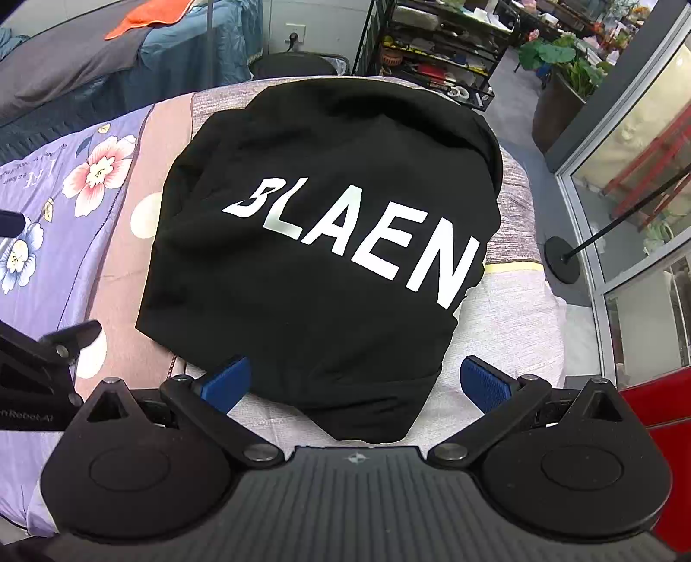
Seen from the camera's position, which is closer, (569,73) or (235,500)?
(235,500)

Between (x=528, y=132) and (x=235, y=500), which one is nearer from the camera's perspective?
(x=235, y=500)

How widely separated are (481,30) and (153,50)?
79.8 cm

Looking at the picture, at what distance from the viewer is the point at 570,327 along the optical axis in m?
1.217

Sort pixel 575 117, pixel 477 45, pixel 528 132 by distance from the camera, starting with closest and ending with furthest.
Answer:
pixel 477 45 → pixel 575 117 → pixel 528 132

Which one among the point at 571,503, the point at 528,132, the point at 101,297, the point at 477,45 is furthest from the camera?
the point at 528,132

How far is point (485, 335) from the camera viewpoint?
31.1cm

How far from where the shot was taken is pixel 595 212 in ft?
4.794

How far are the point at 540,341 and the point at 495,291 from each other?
0.081m

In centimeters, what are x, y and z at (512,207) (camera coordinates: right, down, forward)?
(22.3, -10.6, 40.7)

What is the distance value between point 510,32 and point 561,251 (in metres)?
1.121

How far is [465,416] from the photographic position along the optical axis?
0.941ft

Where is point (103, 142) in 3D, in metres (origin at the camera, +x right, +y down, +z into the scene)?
(-0.397, -0.220, 0.350)

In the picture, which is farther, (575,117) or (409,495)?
(575,117)

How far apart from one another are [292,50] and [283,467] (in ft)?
4.818

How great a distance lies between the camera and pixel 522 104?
190.0 centimetres

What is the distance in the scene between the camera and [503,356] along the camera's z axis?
1.003ft

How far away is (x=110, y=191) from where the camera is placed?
0.323 m

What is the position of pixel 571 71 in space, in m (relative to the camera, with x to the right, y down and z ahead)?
(1.364, -1.337, 1.341)

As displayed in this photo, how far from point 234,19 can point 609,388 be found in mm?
1005

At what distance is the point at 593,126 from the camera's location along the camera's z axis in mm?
1232

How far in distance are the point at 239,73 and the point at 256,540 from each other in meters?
1.001

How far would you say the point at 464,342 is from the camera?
30.4cm
